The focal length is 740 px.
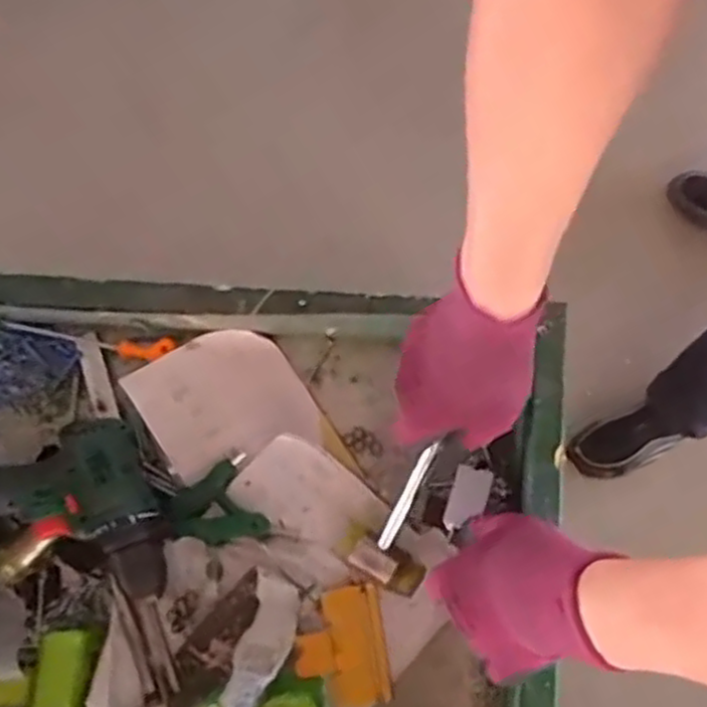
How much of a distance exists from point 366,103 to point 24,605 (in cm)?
98.4

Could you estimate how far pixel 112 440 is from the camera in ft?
2.09

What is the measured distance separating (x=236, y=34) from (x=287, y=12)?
0.09 metres

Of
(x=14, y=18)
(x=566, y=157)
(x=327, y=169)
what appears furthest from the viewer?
(x=14, y=18)

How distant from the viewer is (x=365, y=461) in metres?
0.65

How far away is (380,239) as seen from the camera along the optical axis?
4.757 ft

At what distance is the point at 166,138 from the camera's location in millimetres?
1279

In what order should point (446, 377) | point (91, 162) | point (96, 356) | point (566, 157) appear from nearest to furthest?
point (566, 157), point (446, 377), point (96, 356), point (91, 162)

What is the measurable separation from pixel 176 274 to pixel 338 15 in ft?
1.68

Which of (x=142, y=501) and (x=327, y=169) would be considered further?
(x=327, y=169)

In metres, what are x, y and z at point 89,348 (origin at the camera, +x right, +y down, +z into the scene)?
(-0.231, -0.002, 0.705)

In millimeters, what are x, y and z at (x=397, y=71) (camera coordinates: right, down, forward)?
(81, -477, 1317)

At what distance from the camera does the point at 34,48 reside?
1694mm

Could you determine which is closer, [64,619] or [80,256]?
[64,619]

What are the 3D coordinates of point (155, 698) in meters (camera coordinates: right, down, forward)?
(-0.160, 0.283, 0.614)

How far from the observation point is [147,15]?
118.0cm

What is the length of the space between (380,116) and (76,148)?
1.615ft

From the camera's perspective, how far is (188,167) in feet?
4.33

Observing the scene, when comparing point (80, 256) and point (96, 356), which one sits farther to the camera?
point (80, 256)

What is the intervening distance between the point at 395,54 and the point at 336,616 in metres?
1.00

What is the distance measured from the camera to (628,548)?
127.8 centimetres

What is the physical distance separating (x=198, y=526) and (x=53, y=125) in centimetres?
80.3

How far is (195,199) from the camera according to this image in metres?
1.35
